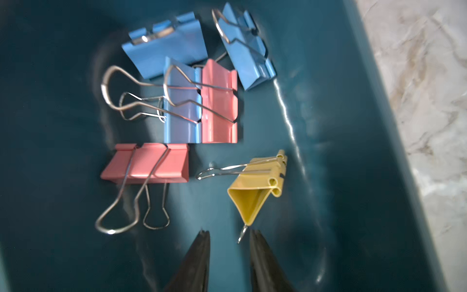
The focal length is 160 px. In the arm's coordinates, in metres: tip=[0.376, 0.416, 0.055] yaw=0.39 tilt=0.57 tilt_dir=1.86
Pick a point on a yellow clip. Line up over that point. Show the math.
Yellow clip: at (252, 200)
Spot straight below the gripper: (228, 220)
Offset right in the picture ≈ 0.010 m
Offset up in the picture ≈ 0.023 m
Picture right, in the arm's axes = (cos(yaw), sin(yaw)) = (cos(0.39), sin(0.39)) = (0.925, 0.380)
Picture up, in the arm's axes = (-sin(yaw), cos(yaw)) = (-0.380, 0.925)
Move = offset right * picture right + offset up * picture up = 0.010 * (0.925, 0.380) + 0.023 * (-0.380, 0.925) = (0.001, 0.025) m
Goal = tip + move = (0.376, 0.416) + (0.001, 0.025) = (0.377, 0.441) m
Distance to move = sqrt(0.001^2 + 0.025^2) = 0.025 m
Lined up before the move (within 0.02 m)? 0.025 >= 0.02, so no
